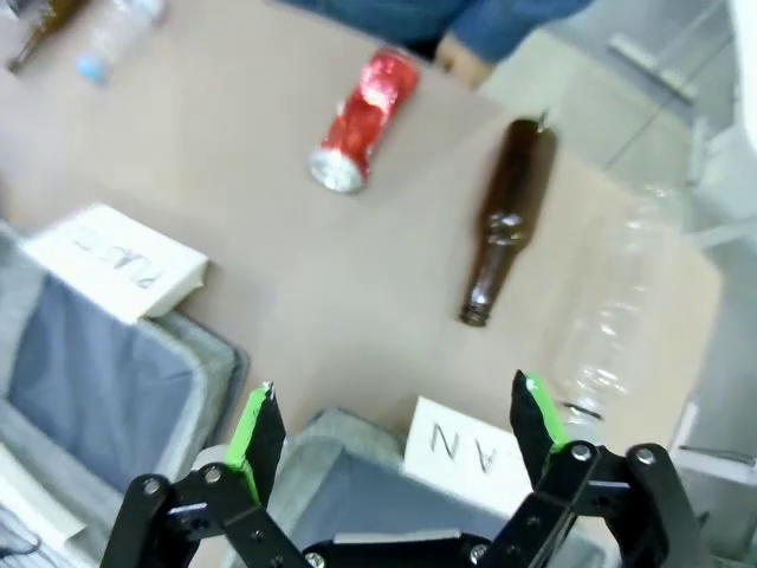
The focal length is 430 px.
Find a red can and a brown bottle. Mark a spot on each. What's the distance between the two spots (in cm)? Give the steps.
Red can: pixel (340, 165), depth ≈ 34.4 cm
Brown bottle: pixel (518, 182), depth ≈ 35.1 cm
Offset in the image plane ≈ 15.3 cm
Depth offset = 35.1 − 34.4 = 0.7 cm
Straight-line distance = √(offset in the image plane² + depth offset²) = √(15.3² + 0.7²) = 15.3 cm
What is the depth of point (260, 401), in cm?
12.7
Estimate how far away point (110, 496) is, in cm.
32.7
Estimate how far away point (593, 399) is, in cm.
38.4
